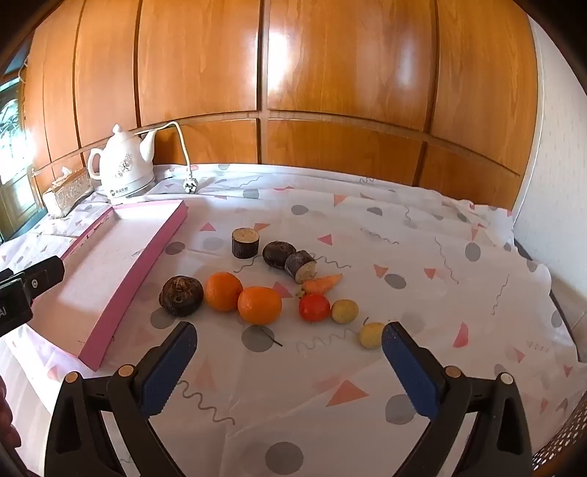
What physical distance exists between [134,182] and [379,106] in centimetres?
58.9

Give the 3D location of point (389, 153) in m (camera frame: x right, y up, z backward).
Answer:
(0.232, 0.236, -0.442)

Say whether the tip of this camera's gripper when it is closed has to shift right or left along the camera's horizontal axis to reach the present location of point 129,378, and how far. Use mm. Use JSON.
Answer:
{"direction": "left", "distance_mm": 58}

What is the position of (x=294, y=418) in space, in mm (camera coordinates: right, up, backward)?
(5, -122, -138)

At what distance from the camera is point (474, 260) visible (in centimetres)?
26.5

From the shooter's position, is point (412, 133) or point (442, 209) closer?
point (412, 133)

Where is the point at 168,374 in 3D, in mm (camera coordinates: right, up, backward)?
(-49, -48, -73)

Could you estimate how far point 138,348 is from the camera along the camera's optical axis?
0.556ft

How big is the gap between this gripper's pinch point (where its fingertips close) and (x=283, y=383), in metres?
0.07

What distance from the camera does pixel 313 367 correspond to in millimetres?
177

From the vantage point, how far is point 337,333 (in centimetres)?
20.6

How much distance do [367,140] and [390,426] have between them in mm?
510

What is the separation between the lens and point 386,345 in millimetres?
98

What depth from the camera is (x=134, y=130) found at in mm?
477

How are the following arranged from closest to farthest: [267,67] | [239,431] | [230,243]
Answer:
[239,431] < [230,243] < [267,67]

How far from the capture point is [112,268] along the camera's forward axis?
248mm

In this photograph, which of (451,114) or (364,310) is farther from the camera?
(451,114)

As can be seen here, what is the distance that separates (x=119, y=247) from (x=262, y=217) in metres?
0.25

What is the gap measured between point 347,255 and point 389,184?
0.930 feet

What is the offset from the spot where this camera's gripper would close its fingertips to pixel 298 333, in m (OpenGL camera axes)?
(0.008, -0.037, -0.075)

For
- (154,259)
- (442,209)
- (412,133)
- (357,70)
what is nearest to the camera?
(154,259)

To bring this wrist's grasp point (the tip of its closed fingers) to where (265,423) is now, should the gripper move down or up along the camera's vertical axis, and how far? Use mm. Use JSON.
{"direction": "down", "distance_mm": 88}

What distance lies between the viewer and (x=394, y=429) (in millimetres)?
124

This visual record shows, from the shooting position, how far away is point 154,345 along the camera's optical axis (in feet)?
0.58

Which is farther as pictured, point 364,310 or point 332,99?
point 332,99

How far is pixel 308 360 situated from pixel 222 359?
0.07m

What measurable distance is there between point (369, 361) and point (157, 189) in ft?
1.80
